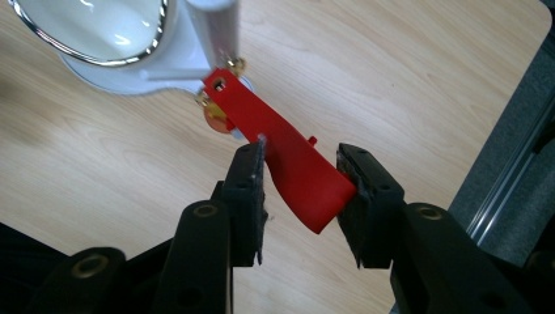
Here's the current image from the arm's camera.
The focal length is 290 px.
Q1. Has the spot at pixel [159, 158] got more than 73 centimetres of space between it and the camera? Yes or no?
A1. No

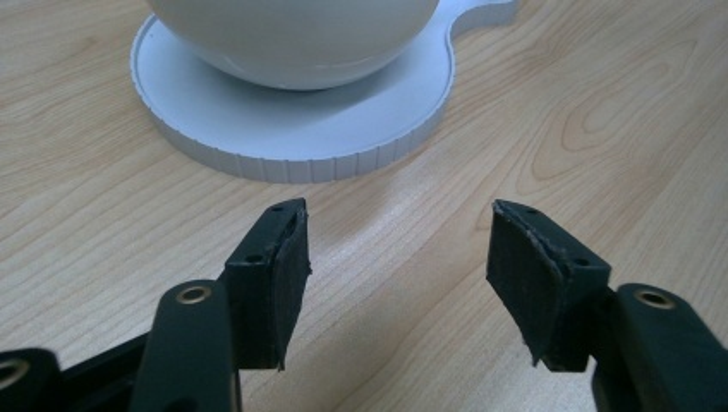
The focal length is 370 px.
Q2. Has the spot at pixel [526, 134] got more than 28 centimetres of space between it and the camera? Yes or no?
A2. No

